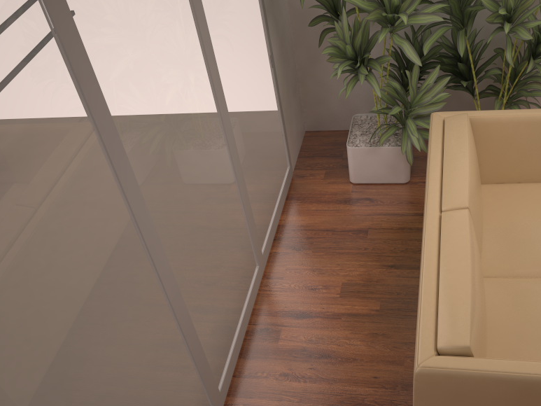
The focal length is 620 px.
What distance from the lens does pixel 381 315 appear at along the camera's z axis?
346cm

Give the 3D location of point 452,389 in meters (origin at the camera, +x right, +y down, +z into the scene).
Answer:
(0.68, 0.70, 2.24)

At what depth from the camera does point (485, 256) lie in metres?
3.15

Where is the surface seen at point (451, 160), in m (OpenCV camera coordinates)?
(0.90, -0.21, 3.11)

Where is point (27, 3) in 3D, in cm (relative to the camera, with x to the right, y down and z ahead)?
(-64, -52, 171)

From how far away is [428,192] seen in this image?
299cm

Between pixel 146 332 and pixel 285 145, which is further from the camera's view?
pixel 285 145

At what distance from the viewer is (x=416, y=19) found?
347cm

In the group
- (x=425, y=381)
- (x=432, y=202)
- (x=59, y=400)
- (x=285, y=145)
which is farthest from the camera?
(x=285, y=145)

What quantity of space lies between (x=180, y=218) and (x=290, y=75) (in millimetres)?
2222

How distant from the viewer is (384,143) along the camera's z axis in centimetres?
427

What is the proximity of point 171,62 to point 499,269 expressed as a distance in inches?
72.7

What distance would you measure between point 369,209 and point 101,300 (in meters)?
2.53

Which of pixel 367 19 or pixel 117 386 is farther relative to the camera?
pixel 367 19

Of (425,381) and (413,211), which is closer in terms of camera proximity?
(425,381)

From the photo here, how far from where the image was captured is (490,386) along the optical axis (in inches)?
86.1

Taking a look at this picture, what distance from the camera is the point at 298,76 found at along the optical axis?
15.8 ft

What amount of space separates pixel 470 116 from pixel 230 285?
1.60 m

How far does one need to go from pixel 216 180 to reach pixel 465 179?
1.20m

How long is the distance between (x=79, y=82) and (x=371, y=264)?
234 centimetres

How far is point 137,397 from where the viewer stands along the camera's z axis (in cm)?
224

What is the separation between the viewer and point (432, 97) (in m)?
3.86

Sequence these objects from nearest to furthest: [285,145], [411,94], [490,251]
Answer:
[490,251] < [411,94] < [285,145]
